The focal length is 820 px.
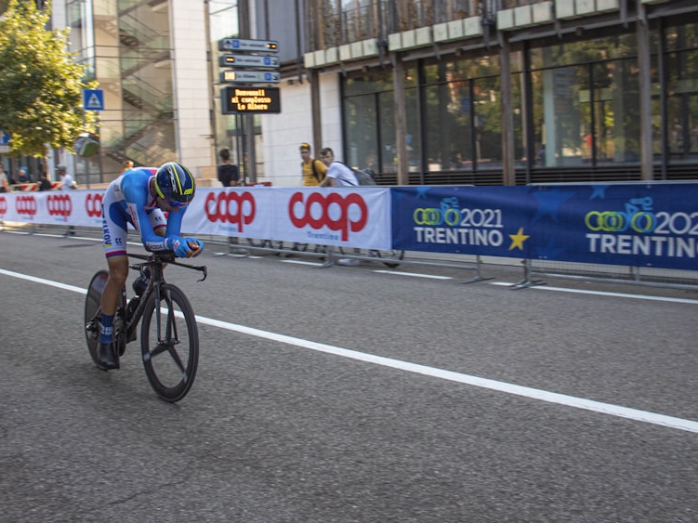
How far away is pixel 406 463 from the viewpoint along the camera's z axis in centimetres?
428

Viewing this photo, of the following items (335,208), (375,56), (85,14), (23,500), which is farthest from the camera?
(85,14)

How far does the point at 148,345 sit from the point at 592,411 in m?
2.94

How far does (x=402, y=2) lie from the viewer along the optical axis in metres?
22.3

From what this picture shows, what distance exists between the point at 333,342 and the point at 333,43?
19170 millimetres

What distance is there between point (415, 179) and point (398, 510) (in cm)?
2034

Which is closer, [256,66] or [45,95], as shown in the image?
[256,66]

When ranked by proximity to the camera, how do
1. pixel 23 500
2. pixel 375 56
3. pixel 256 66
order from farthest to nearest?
pixel 375 56 → pixel 256 66 → pixel 23 500

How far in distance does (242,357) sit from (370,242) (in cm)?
589

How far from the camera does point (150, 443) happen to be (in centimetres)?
473

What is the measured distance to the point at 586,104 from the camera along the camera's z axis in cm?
1927

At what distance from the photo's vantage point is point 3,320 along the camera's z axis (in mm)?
8810

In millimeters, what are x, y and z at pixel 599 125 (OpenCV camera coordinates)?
(5777, -3137, 19058)

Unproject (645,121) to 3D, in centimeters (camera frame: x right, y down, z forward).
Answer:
(623, -295, 1735)

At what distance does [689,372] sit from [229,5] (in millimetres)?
34934

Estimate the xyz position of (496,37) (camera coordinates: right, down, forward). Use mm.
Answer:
(3609, -5473, 20098)

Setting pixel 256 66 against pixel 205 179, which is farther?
pixel 205 179

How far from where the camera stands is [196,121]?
4299cm

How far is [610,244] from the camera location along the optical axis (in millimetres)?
9476

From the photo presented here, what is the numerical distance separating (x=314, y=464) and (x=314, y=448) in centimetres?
26

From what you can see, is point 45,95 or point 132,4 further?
point 132,4

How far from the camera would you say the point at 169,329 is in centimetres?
543

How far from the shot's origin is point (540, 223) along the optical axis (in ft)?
33.7
